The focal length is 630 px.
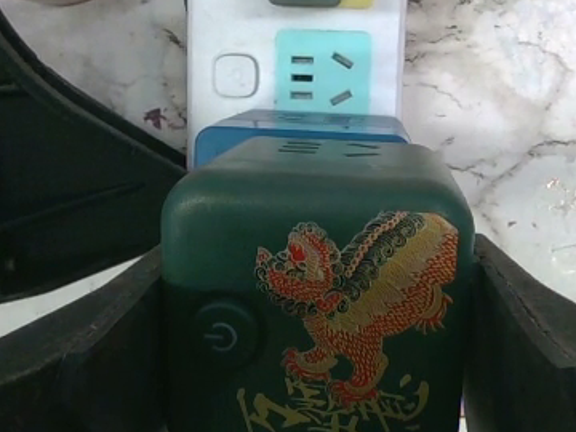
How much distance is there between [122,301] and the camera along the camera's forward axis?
0.108 metres

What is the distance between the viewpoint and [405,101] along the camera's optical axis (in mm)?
247

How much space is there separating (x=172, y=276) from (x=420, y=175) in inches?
1.87

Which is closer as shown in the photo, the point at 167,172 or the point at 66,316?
the point at 66,316

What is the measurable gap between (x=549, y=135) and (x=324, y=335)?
16.5 cm

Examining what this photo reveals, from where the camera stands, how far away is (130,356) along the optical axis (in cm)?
10.8

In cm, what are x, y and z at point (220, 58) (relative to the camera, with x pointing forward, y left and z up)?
(21.9, 2.3, 5.5)

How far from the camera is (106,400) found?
9.8 centimetres

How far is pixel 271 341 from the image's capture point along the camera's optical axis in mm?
113

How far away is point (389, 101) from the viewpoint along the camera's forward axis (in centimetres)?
22.2

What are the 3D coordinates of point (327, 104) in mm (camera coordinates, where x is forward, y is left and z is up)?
(223, -14, 40)

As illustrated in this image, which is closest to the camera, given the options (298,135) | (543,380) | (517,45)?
(543,380)

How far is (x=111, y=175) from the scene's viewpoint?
203mm

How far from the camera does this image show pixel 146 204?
21.1 centimetres

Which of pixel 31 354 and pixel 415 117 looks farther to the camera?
pixel 415 117

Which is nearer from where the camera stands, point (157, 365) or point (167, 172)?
point (157, 365)

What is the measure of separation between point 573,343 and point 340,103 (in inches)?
6.11

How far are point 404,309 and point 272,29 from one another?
138 mm

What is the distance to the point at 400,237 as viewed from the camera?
105 mm

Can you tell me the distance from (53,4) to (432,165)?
0.208m

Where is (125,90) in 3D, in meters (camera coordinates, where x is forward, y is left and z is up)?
(0.276, 0.070, 0.055)

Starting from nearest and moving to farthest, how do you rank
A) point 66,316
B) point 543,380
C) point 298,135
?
point 543,380
point 66,316
point 298,135

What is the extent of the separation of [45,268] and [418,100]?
0.147 meters
